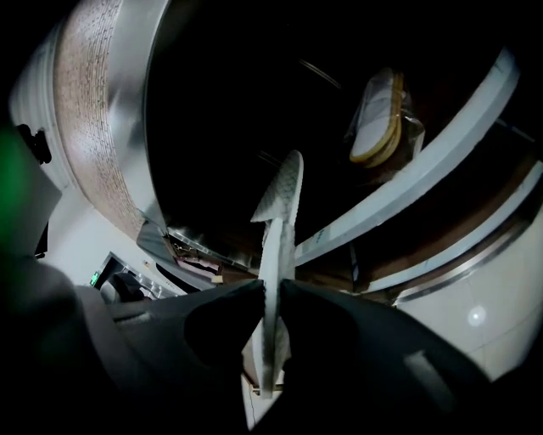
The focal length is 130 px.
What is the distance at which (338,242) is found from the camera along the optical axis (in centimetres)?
16.2

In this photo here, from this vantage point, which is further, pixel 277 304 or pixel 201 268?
pixel 201 268

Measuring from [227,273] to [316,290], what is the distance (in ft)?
0.805

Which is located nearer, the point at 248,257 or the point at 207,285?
the point at 248,257

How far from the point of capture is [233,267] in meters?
0.270

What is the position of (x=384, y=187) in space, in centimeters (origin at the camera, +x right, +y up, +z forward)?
(11.6, 3.1, 10.7)

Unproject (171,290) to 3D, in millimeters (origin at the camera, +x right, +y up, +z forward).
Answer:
(-2080, -1522, 2027)

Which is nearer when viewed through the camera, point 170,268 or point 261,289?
point 261,289

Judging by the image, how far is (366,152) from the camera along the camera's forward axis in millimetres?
128

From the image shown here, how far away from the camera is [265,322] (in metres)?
0.091

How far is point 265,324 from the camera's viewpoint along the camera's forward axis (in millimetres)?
91

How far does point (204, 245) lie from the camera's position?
214mm

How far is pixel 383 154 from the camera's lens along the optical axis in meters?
0.111

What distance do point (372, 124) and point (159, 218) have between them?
1.128ft

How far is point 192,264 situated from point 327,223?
62.6 cm

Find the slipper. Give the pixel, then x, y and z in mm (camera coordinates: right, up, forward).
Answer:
[276, 237], at (3, -18, 111)

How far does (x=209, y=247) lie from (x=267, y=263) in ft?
0.522

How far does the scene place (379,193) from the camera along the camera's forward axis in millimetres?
112
